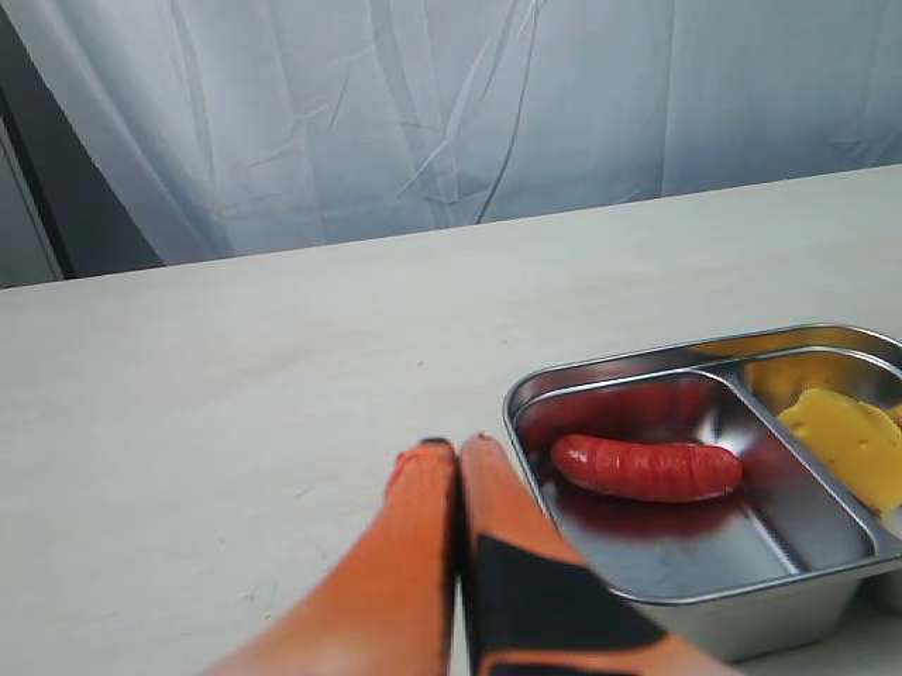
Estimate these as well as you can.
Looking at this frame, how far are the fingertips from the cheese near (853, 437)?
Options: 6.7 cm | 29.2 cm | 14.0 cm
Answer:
29.2 cm
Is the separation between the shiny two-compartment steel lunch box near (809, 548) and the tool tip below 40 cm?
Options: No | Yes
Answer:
Yes
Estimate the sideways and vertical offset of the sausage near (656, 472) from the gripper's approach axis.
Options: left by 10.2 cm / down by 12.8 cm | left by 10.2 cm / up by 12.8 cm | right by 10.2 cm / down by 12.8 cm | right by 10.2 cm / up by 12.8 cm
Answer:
right by 10.2 cm / down by 12.8 cm
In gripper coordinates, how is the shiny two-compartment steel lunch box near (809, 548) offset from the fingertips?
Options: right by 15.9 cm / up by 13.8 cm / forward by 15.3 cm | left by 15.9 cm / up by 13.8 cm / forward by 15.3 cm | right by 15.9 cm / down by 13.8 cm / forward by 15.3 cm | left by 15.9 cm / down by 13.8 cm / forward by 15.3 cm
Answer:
right by 15.9 cm / down by 13.8 cm / forward by 15.3 cm
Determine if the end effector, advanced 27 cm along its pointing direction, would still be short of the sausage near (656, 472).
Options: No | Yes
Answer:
No
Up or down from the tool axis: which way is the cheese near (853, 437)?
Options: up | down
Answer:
down
